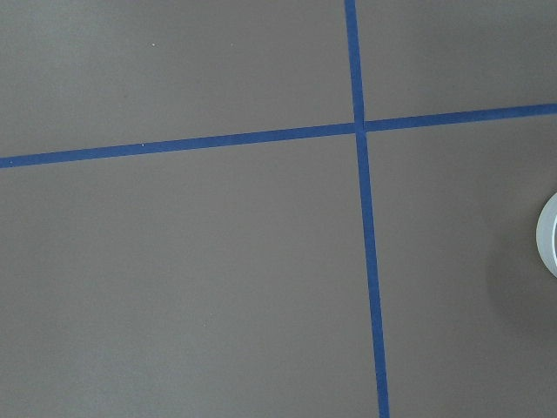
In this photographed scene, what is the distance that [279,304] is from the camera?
411mm

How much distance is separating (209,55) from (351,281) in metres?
0.267

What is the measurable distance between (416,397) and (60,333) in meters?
0.375

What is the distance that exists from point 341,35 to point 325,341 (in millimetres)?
306

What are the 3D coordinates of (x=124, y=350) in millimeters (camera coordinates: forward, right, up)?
(422, -161, -146)

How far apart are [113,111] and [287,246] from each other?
224 millimetres

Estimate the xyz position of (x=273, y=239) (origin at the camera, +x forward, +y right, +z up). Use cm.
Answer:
(40.8, -0.5, -3.0)

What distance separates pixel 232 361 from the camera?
0.417 metres

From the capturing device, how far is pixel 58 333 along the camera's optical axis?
16.74 inches

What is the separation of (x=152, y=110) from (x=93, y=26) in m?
0.104

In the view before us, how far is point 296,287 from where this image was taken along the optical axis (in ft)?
1.343

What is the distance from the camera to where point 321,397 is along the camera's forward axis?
41.4 centimetres

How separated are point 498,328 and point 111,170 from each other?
42.0cm

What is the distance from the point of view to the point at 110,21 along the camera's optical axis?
407mm

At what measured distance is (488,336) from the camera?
401 millimetres

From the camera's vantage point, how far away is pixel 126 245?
1.367ft

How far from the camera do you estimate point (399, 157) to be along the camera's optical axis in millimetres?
398

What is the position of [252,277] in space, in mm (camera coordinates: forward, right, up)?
(411, -26, -68)
